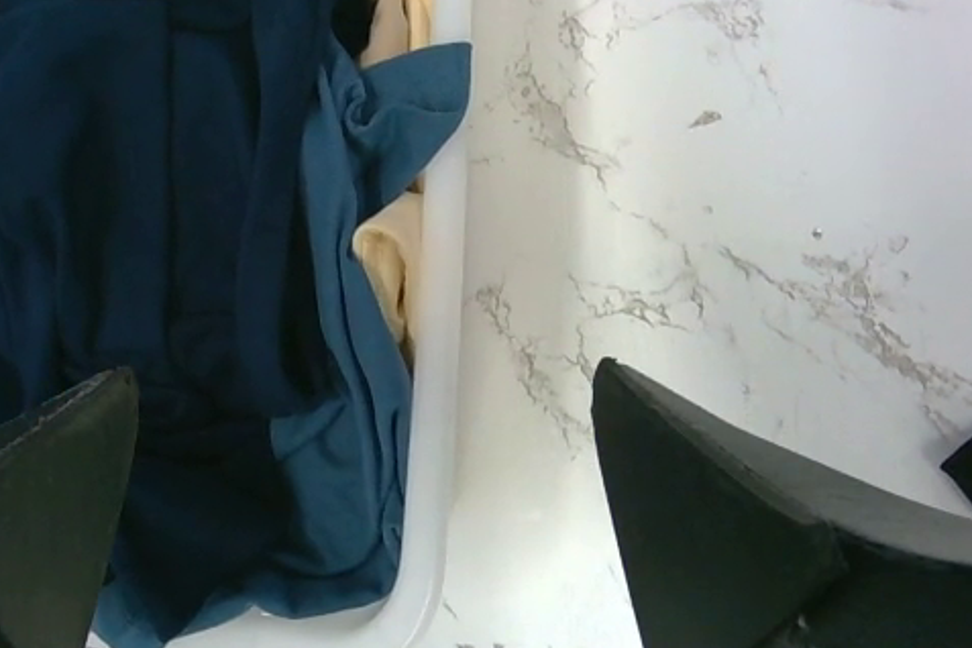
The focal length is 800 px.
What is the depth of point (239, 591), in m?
0.255
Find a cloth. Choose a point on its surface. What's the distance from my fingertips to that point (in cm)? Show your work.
Where the fingertips would meet: pixel (361, 385), depth: about 14.9 cm
Cloth: pixel (380, 125), depth: about 25.2 cm
Ahead = object depth - fingertip depth = 25.2 - 14.9 = 10.3 cm
Right of the fingertips: about 0.5 cm
Down from the fingertips: about -6.9 cm
Distance = sqrt(ahead^2 + right^2 + down^2) = sqrt(10.3^2 + 0.5^2 + (-6.9)^2) = 12.4 cm
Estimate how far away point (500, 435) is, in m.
0.331
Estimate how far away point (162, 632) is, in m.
0.241
